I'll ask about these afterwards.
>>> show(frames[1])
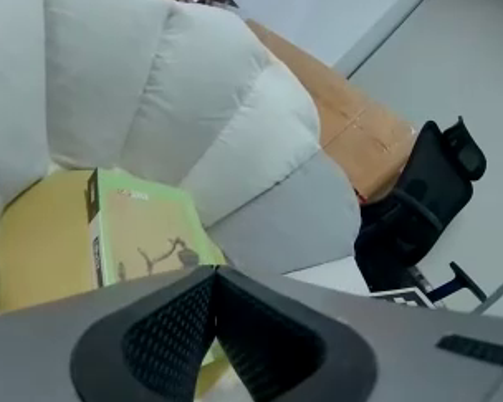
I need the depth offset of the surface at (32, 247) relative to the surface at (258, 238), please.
-26.1cm
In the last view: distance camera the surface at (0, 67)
13.6cm
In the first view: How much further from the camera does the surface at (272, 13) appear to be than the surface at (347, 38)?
36.2cm
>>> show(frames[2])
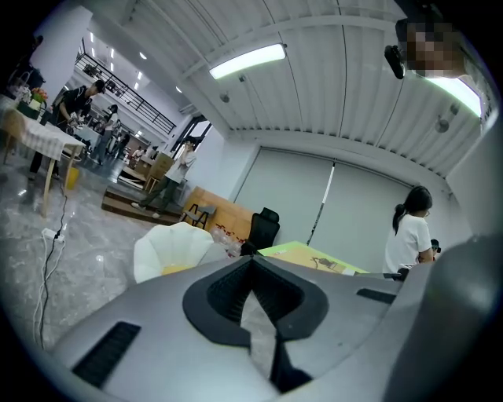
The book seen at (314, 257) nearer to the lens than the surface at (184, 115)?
Yes
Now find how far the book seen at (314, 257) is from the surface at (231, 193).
212.2cm
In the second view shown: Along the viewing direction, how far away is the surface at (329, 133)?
164.4cm
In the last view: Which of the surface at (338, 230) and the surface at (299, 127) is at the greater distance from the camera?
The surface at (299, 127)
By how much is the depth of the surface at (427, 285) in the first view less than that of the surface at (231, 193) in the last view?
109.3cm
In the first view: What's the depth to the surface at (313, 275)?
43.7cm
